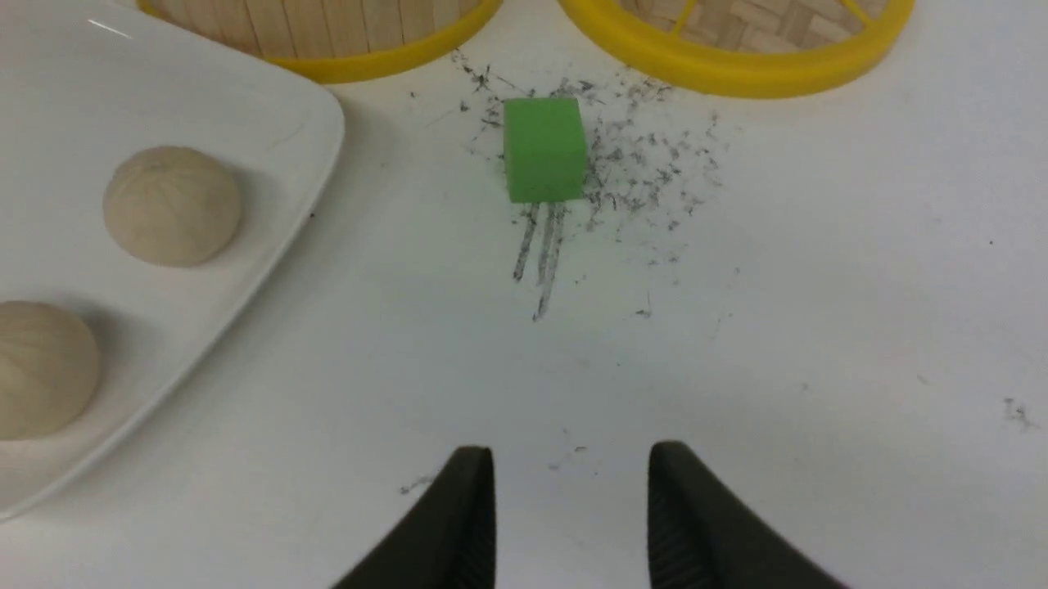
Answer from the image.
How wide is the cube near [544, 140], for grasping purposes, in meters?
0.037
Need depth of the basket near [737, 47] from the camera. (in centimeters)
39.5
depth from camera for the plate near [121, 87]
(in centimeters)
37.4
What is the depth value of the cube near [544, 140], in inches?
13.1
